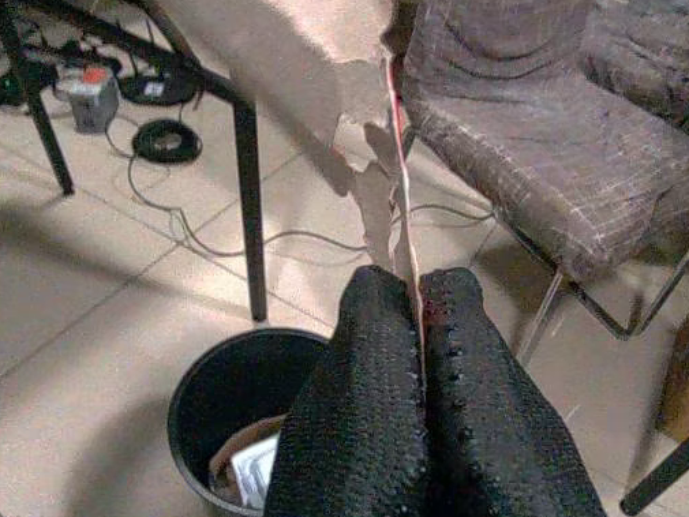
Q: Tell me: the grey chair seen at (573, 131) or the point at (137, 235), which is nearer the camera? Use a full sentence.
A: Depth-wise, of the grey chair seen at (573, 131) and the point at (137, 235), the nearer is the grey chair seen at (573, 131).
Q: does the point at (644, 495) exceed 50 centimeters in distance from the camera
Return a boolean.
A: true
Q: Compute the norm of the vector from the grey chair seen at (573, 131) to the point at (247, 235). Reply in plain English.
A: Straight-line distance, the grey chair seen at (573, 131) to the point at (247, 235): 56.3 centimeters.
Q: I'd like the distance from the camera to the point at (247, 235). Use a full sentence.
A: Relative to the camera, the point at (247, 235) sits at a depth of 89.8 centimeters.
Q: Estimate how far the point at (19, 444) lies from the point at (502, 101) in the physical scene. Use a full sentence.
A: In the real scene, the point at (502, 101) and the point at (19, 444) are separated by 95.9 centimeters, point to point.
